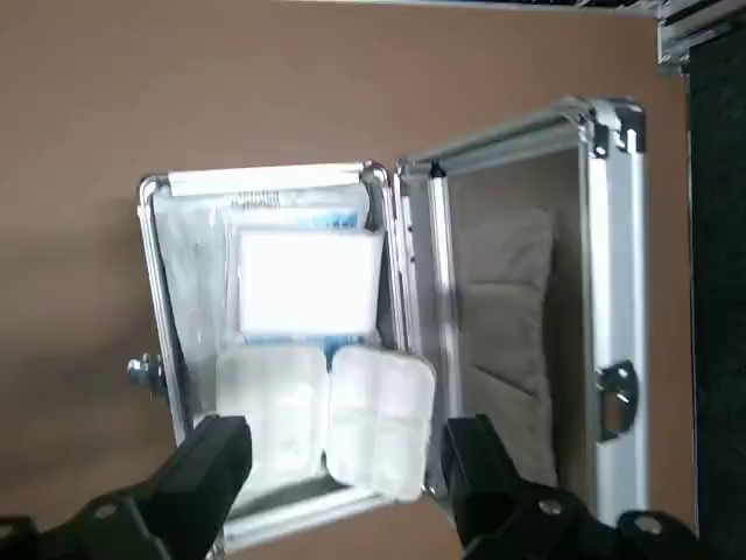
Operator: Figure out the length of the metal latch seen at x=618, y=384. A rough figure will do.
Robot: 3 cm.
